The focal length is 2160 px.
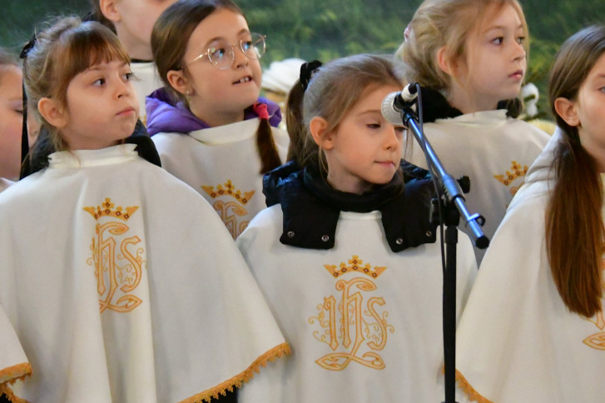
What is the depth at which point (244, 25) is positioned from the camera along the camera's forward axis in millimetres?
8646

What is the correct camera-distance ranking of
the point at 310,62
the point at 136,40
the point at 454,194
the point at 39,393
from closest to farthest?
the point at 454,194
the point at 39,393
the point at 310,62
the point at 136,40

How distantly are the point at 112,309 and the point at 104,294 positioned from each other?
0.06m

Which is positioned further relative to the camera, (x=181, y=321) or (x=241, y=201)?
(x=241, y=201)

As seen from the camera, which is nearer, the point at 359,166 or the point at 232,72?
the point at 359,166

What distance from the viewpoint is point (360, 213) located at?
277 inches

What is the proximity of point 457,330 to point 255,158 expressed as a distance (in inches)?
68.8

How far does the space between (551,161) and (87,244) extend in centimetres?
159

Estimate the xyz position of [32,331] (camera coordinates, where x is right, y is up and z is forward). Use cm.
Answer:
(-86, -42, 687)

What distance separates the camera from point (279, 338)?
267 inches

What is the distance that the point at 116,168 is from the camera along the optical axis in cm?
716

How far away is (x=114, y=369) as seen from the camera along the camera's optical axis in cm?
691

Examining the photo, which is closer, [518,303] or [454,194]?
[454,194]

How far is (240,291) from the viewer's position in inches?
271

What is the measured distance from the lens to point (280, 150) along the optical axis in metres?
8.70

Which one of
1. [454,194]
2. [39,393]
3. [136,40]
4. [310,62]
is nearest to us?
[454,194]

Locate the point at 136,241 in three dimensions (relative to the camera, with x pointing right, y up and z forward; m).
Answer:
(-0.54, -0.13, 6.96)

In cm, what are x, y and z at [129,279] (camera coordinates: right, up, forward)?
(-55, -25, 690)

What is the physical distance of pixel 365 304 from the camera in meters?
6.84

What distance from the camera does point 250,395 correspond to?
689 cm

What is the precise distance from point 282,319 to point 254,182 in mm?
1462

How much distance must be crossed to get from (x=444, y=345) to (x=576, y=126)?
219cm

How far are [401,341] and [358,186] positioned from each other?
26.6 inches
